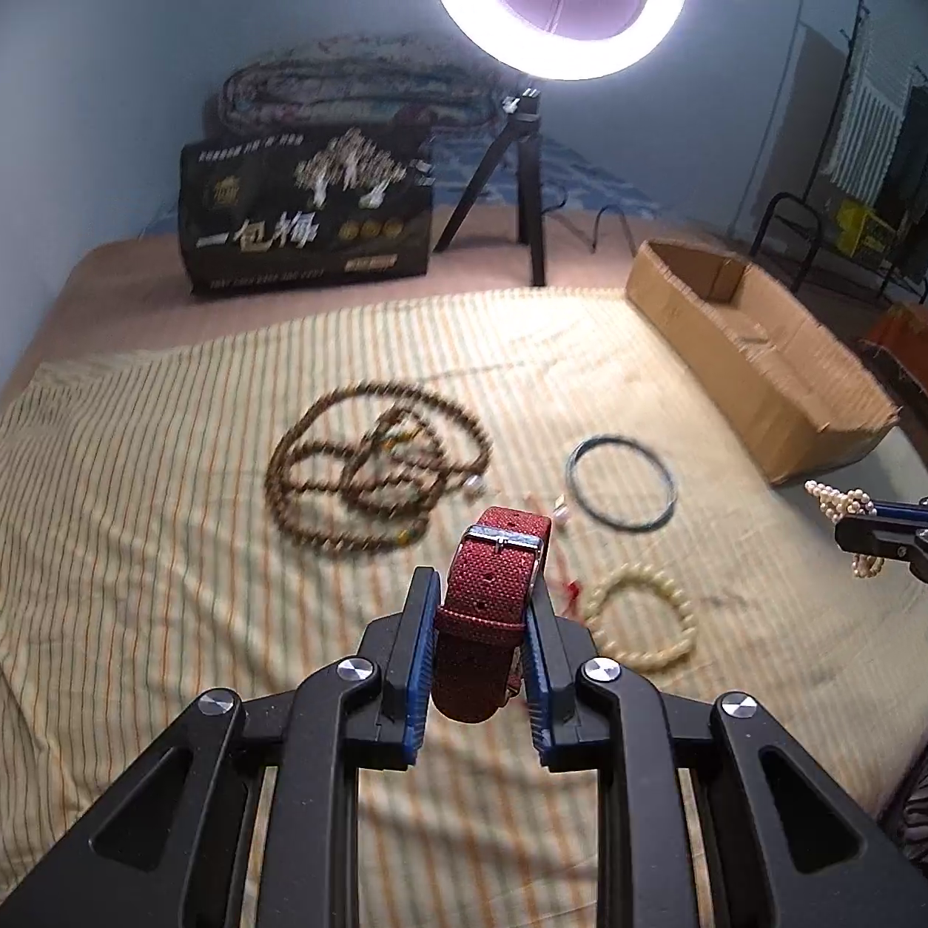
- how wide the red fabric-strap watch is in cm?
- ~1.9cm.
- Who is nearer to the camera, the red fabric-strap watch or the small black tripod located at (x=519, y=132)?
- The red fabric-strap watch.
